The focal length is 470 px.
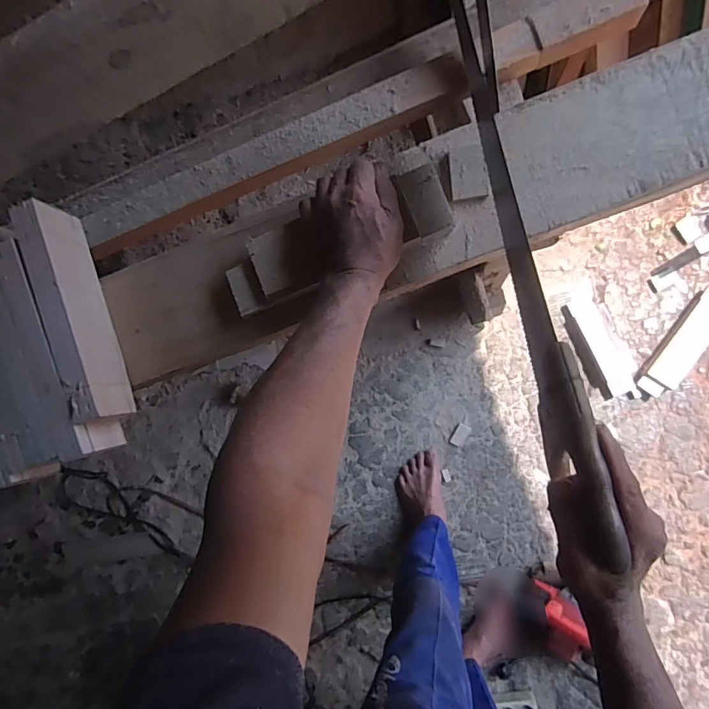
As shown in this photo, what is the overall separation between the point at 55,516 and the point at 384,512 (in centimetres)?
91.0

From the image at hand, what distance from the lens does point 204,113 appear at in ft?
3.798

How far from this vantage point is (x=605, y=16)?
1.817 feet

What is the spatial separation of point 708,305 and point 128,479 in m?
1.510

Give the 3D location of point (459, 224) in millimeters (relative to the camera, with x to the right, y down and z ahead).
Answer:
(112, -138, 502)

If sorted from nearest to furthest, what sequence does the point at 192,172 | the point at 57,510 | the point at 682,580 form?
1. the point at 192,172
2. the point at 682,580
3. the point at 57,510

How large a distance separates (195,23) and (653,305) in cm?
107.9

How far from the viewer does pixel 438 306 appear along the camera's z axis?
1.165m

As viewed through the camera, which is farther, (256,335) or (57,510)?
(57,510)

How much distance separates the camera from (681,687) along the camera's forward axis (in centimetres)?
103.0

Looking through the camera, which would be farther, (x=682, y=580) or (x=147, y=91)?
(x=682, y=580)

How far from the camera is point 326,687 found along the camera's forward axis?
1.155m

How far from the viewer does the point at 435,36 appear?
62.2cm

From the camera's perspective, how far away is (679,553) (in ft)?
3.477

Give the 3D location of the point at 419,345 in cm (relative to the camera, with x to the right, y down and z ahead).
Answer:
(16.6, -2.2, 118.0)

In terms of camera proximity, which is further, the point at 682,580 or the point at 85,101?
the point at 682,580

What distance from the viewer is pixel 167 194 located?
2.109 feet

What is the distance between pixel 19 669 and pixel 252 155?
154.4cm

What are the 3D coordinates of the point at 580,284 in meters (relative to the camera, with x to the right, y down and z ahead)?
(0.548, -0.167, 1.126)

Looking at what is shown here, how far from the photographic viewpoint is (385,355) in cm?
119.1

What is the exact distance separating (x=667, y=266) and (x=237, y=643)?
1239 millimetres

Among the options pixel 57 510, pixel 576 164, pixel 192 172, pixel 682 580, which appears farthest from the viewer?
pixel 57 510

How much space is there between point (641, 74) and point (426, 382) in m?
0.792
